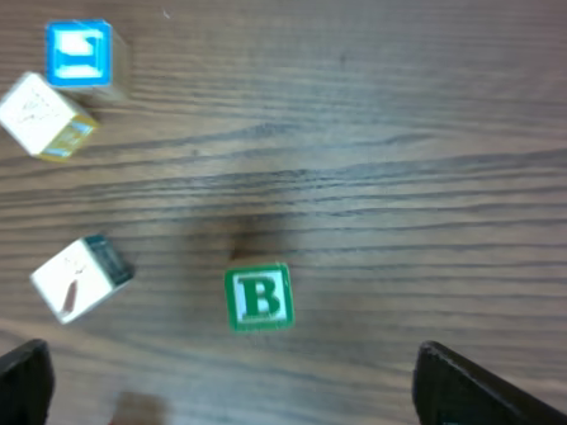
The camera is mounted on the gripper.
[request] Measure how far the blue-printed cube near (78, 53) and pixel (4, 231) are from each other. (Unit: centimeters)
[reply] about 10.8 centimeters
[request] As seen in the photo, which lies farther from the camera: pixel (72, 13) or the blue-printed cube near (78, 53)?
[reply] pixel (72, 13)
[request] What's the camera's distance to pixel (165, 34)? (Unit: centimeters)
[reply] about 21.4 centimeters
[request] From pixel (91, 360), how far is pixel (429, 93)? (Unit: centimeters)
[reply] about 22.9 centimeters
[request] At what distance from the camera does pixel (91, 360) appear? (Unit: centimeters)
[reply] about 21.5 centimeters
[request] Between pixel (72, 13) and pixel (165, 34), how far is it? (Unit: centimeters)
[reply] about 5.4 centimeters
[request] From the viewpoint of this shot, is pixel (429, 93) under 10 centimeters away?
[reply] no
[request] How much distance separates the camera from pixel (4, 231)? (Unit: centimeters)
[reply] about 21.1 centimeters
